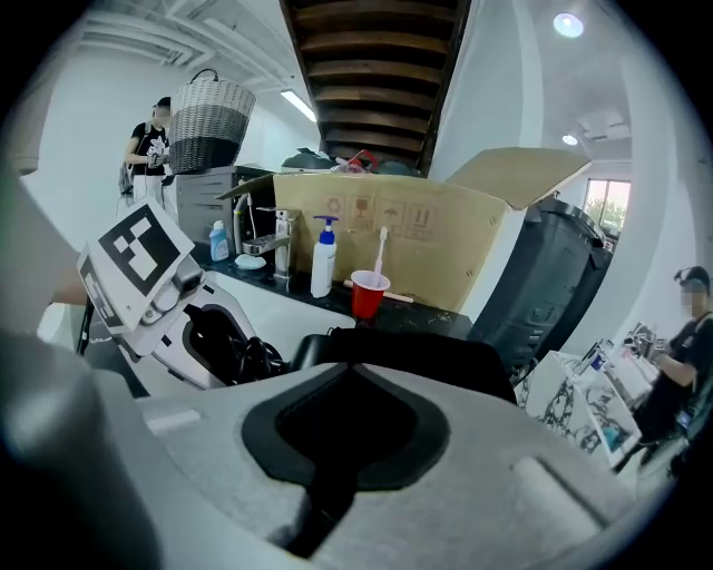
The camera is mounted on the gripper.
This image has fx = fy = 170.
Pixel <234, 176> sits 0.512 m from the camera.
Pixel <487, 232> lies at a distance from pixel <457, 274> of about 0.113 m.
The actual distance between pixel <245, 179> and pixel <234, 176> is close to 0.056 m.
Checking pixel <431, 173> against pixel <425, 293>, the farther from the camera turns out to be pixel <431, 173>.
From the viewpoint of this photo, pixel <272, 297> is 0.385 m away.
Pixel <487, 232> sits 0.281 m from the camera.
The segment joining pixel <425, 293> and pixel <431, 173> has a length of 2.017 m.
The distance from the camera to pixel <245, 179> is 0.564 m.
